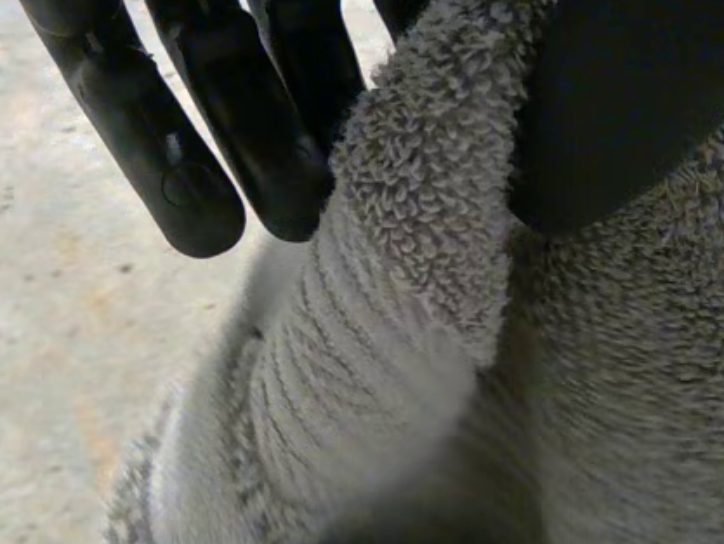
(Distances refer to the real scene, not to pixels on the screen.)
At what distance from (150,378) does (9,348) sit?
12.8cm

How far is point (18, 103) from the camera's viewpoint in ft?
2.216

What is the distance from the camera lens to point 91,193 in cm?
62.4

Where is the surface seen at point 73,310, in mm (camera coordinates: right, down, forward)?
(-244, 32, 581)

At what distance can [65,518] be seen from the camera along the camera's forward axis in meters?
0.517

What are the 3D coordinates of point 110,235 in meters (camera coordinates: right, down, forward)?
(-0.222, -0.033, 0.605)

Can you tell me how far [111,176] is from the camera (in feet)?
2.062

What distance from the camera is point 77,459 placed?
20.98 inches

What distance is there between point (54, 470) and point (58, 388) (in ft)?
0.210

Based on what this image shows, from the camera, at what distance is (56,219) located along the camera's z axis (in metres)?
0.617

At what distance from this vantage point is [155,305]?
0.575m

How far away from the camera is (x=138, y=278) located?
586mm

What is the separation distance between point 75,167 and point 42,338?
0.540ft

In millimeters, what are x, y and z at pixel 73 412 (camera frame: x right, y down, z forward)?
(-229, 111, 548)

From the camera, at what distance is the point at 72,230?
61.1 cm
